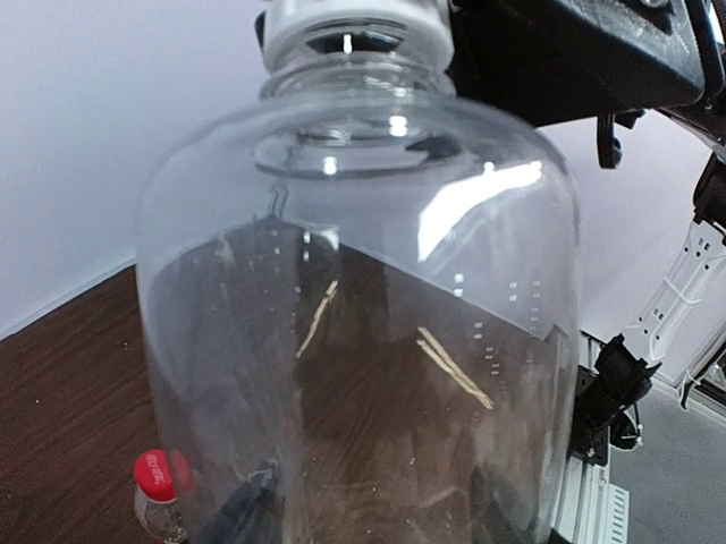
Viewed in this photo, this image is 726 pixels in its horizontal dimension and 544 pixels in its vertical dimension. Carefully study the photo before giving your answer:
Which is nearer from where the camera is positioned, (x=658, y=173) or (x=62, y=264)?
(x=62, y=264)

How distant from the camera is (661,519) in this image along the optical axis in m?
0.360

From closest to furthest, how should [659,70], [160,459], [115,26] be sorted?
[659,70] → [160,459] → [115,26]

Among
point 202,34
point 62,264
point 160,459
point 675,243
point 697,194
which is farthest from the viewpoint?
point 675,243

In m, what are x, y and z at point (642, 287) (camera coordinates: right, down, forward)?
(0.508, 0.007, 0.598)

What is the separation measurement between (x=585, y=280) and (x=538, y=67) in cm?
65.4

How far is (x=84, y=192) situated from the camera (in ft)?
1.417

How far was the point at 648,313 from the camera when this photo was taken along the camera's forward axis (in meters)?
0.394

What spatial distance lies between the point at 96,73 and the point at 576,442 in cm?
83.0

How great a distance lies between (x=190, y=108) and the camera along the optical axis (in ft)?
1.782

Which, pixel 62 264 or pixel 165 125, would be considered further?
pixel 165 125

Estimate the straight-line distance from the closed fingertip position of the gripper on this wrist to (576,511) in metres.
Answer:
0.440

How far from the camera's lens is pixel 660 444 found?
477mm

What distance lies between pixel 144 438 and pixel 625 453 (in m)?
0.645

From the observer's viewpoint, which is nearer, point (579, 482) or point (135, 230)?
point (579, 482)

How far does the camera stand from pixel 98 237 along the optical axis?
484 millimetres

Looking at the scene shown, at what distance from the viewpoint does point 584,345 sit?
66.5cm

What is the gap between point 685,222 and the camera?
510 millimetres

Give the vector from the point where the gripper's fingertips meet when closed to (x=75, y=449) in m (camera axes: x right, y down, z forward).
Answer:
(-0.316, 0.123, 0.201)

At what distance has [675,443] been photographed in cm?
48.2

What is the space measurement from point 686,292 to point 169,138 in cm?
76.8

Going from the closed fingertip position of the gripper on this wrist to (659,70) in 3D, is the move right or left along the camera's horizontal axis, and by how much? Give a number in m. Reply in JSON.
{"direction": "right", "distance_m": 0.057}

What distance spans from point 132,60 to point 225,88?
0.675 ft

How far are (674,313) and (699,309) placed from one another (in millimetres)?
297

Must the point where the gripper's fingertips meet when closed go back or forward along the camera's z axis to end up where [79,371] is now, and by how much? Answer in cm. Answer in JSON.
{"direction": "forward", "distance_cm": 27.5}

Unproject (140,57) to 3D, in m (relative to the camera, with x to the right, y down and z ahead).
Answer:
(-0.333, -0.324, 0.411)

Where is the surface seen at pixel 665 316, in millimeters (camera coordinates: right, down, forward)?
(356, 41, 371)
